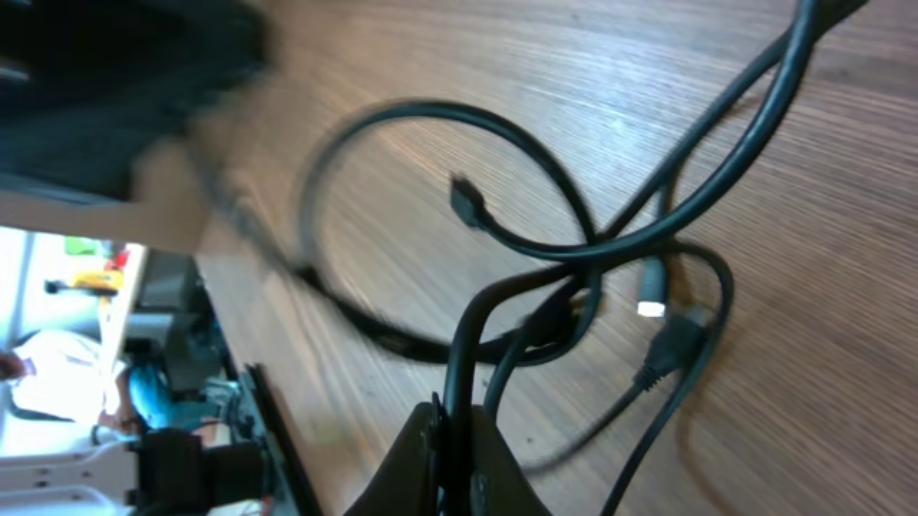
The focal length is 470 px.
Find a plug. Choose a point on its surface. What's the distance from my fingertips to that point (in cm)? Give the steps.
Where the fingertips would meet: pixel (453, 427), depth: about 9.5 cm
Plug: pixel (677, 343), depth: about 23.4 cm
Ahead = object depth - fingertip depth = 23.4 - 9.5 = 13.9 cm
Right of the fingertips: about 11.3 cm
Down from the fingertips: about 0.9 cm
Distance = sqrt(ahead^2 + right^2 + down^2) = sqrt(13.9^2 + 11.3^2 + 0.9^2) = 17.9 cm
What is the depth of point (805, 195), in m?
0.213
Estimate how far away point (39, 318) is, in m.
1.881
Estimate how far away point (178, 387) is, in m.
2.005
